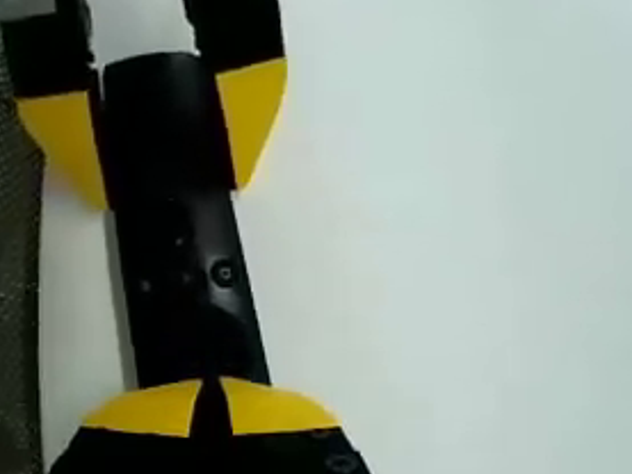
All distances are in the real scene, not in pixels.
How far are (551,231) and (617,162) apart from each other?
0.062 meters

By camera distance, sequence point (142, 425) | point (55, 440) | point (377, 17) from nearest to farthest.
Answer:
point (142, 425), point (55, 440), point (377, 17)

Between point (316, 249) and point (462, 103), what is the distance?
90 millimetres

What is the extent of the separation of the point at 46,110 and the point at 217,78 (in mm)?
49

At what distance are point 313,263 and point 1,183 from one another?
12.0 cm

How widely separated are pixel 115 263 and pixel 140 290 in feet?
0.060

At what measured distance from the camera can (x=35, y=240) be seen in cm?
15.0

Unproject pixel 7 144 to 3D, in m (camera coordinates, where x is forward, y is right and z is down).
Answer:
(0.156, -0.119, -0.034)

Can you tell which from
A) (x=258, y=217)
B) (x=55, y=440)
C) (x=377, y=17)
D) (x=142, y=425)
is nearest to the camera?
(x=142, y=425)

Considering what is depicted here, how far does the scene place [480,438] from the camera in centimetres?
15.1

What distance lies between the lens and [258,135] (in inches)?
5.60

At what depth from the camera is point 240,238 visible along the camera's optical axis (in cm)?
15.3

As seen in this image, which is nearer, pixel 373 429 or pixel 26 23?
pixel 26 23

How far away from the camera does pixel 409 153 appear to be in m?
0.179

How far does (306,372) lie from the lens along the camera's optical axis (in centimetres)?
14.9

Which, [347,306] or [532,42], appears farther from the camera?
[532,42]

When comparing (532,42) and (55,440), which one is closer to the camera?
(55,440)

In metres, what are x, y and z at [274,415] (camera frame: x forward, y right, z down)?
(0.093, -0.007, 0.036)

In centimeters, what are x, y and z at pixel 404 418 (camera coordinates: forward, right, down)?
(14.9, 3.1, 6.0)

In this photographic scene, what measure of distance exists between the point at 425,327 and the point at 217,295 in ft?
0.231

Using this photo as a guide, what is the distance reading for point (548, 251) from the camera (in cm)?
17.6

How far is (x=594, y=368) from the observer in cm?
16.5

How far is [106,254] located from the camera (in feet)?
0.485
